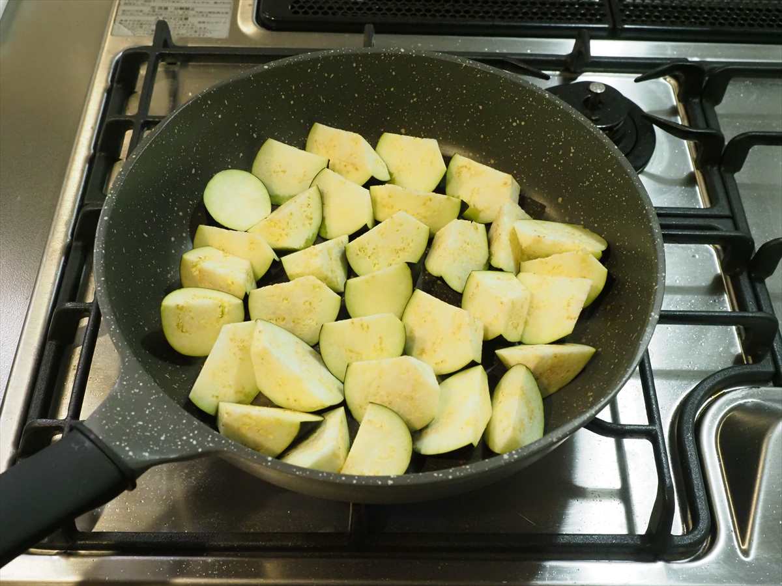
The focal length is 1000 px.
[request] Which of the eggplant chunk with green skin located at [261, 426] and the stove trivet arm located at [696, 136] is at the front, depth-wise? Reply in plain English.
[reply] That's the eggplant chunk with green skin.
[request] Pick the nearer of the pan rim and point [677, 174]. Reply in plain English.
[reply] The pan rim sits closer.
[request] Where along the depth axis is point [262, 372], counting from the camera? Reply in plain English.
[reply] The depth is 512 millimetres.
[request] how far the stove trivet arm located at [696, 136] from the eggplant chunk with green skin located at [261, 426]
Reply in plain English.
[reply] ~316 millimetres
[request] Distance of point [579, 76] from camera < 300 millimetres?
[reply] No
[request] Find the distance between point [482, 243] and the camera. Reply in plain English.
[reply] That's 586 millimetres.
